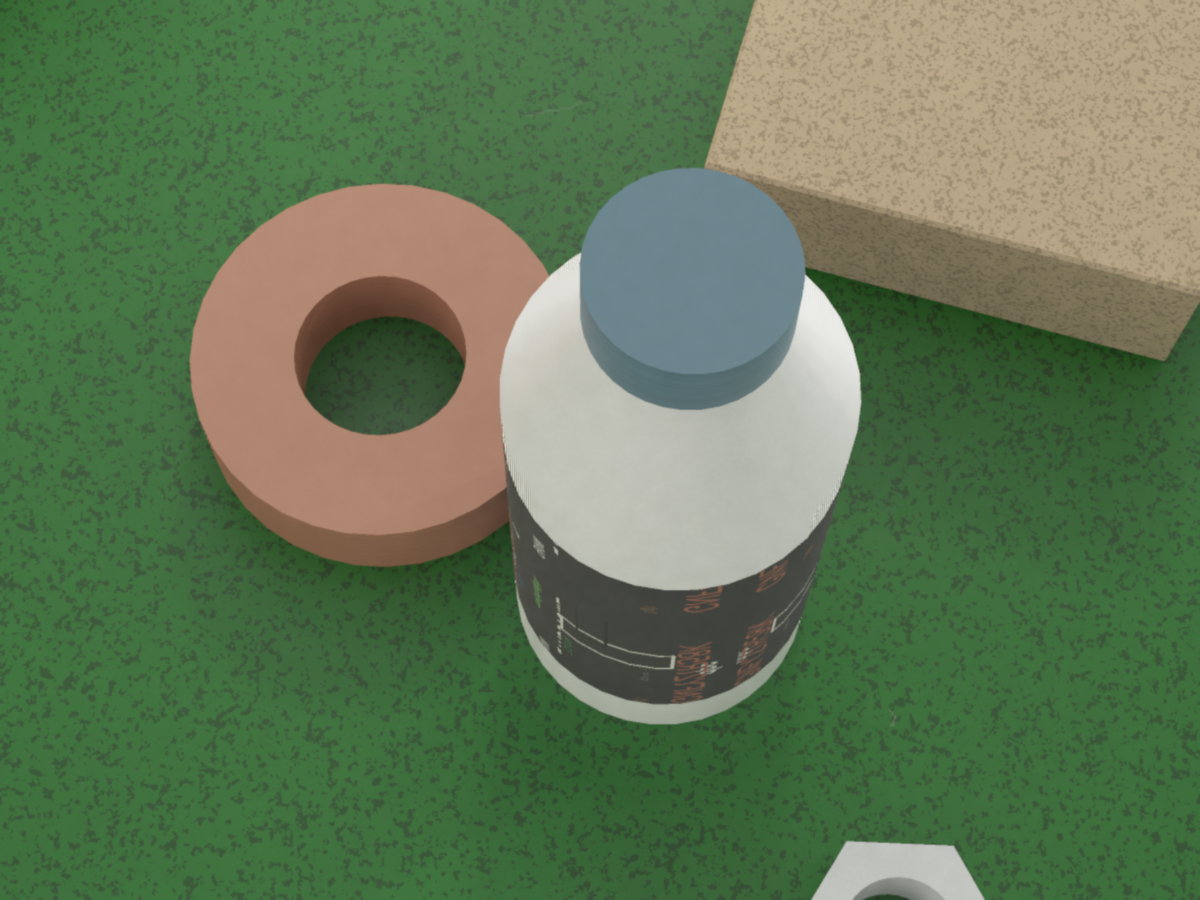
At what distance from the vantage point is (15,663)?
0.448 m

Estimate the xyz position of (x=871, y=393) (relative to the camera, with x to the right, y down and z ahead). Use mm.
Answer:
(52, -11, 468)

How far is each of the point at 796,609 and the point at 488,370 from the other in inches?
3.00

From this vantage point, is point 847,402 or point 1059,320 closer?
point 847,402

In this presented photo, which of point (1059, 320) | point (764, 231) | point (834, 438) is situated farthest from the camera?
point (1059, 320)

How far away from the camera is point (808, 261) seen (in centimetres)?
47.3

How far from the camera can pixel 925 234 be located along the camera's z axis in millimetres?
449

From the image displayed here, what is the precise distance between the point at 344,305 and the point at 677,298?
15.5cm

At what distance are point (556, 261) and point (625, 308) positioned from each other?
159mm

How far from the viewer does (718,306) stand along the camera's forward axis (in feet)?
1.047

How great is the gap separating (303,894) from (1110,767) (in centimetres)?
14.8

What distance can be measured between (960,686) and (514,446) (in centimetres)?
12.8

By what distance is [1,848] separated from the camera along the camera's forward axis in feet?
1.430

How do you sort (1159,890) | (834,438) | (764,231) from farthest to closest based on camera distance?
1. (1159,890)
2. (834,438)
3. (764,231)

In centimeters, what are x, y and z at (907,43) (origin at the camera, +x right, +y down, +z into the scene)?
(5.8, -7.7, 45.7)

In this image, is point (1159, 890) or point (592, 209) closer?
point (1159, 890)

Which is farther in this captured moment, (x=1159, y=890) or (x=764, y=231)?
(x=1159, y=890)

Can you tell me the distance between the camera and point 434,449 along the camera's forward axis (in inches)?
17.43

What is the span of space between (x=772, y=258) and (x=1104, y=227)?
0.465 feet

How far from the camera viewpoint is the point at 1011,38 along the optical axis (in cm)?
45.8

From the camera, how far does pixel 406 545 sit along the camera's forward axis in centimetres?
44.4

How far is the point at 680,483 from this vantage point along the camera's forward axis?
1.120 ft

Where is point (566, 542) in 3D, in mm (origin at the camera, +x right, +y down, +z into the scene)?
(-5, 14, 363)
